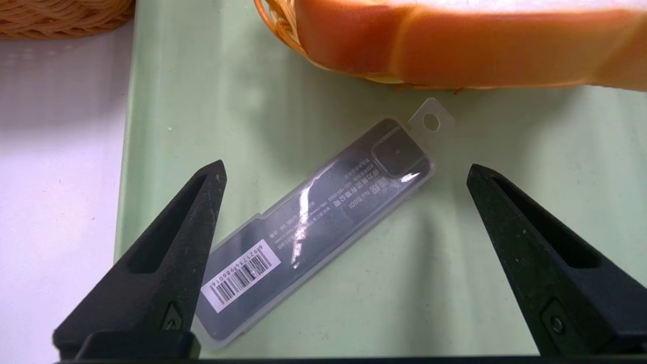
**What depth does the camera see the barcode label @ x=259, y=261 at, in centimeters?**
14.2 centimeters or so.

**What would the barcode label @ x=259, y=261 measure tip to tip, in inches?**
1.3 inches end to end.

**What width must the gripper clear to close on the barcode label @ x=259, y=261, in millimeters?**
It's about 13 millimeters across.

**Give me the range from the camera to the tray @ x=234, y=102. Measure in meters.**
I'd say 0.172 meters.

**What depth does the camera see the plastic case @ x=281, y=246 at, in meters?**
0.143 meters.

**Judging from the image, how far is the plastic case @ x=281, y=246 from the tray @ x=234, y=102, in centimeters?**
approx 8.2 centimeters

